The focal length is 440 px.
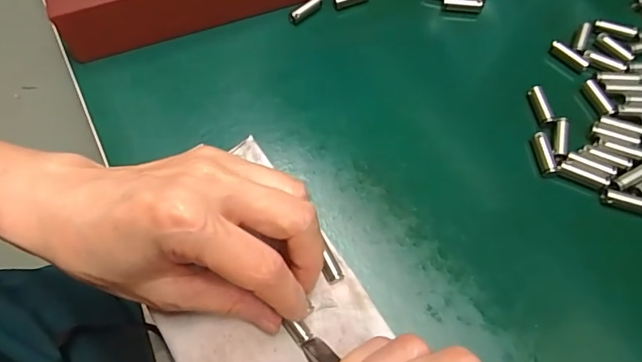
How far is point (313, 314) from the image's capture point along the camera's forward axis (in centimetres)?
20.5

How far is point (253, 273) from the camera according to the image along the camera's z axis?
0.525ft

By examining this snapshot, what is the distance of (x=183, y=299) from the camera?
18.1 centimetres

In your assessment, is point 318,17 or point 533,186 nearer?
point 318,17

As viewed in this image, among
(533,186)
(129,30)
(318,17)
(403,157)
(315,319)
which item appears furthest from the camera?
(403,157)

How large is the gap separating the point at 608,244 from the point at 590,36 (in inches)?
15.34

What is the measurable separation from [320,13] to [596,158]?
7.48 inches

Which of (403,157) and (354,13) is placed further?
(403,157)

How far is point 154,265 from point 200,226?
0.028 meters

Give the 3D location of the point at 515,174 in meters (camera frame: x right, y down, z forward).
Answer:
(0.275, -0.009, 0.621)

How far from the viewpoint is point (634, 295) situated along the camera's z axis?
1.734 feet

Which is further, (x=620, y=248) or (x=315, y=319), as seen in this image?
(x=620, y=248)

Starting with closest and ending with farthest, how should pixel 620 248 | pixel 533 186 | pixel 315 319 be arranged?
pixel 315 319 → pixel 620 248 → pixel 533 186

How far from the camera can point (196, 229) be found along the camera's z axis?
0.503 feet

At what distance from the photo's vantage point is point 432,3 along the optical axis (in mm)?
301

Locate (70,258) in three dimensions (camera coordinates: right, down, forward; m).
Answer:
(-0.099, 0.031, 0.173)

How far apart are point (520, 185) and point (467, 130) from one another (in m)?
0.109

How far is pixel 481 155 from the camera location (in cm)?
64.8

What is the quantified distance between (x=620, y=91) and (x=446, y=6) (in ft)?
0.386

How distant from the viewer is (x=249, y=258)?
0.526 ft

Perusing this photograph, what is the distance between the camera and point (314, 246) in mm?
181

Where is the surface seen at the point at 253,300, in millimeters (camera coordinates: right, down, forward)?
(-29, 51, 188)
